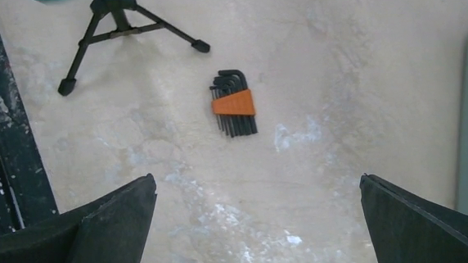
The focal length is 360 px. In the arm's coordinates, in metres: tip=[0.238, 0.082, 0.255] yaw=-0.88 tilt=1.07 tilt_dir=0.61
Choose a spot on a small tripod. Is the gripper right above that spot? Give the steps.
Small tripod: pixel (113, 2)
Spot straight below the gripper: (225, 205)
Error right in the picture ~ -0.117 m
Error up in the picture ~ 0.183 m
Picture right, in the arm's axes = (cos(yaw), sin(yaw)) = (cos(-0.88), sin(-0.88)) = (0.637, -0.771)
Picture up, in the arm's axes = (-sin(yaw), cos(yaw)) = (0.771, 0.637)
Move = error right * picture right + error up * picture up = -0.117 * (0.637, -0.771) + 0.183 * (0.771, 0.637) = (0.067, 0.207) m
Goal = tip + move = (0.238, 0.082) + (0.067, 0.207) = (0.305, 0.289) m
Length of the move = sqrt(0.067**2 + 0.207**2) = 0.218 m
Lined up (within 0.02 m)? 0.218 >= 0.02, so no
